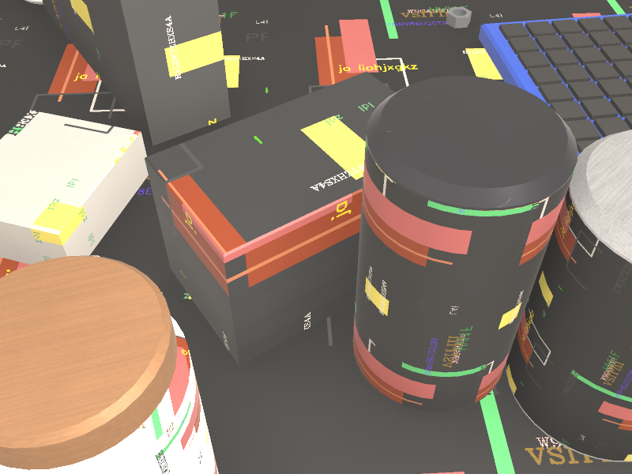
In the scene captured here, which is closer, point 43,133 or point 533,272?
point 533,272

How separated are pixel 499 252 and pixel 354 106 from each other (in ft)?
0.41

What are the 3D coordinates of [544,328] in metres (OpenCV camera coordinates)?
(0.082, 0.033, 0.241)

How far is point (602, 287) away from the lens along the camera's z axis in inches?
8.10

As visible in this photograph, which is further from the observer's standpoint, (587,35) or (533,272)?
(587,35)

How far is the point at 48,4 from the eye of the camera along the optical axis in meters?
0.50

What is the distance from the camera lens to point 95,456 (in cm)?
16.6

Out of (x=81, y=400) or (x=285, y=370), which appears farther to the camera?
(x=285, y=370)

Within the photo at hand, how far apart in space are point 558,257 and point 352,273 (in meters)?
0.10

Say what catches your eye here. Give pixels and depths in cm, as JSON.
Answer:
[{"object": "can", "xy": [453, 235], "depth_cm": 19.9}, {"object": "nut", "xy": [458, 17], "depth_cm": 49.0}]

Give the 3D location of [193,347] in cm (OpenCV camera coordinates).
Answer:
(-5.5, 4.9, 29.9)

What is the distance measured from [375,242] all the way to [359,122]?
0.287 ft

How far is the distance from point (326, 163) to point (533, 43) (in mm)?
243

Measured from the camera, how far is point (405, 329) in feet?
0.79

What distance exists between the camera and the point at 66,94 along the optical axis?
0.44 m

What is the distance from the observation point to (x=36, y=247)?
1.050 ft

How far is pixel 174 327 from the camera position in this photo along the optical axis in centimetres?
19.7

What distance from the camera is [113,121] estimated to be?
0.42 m
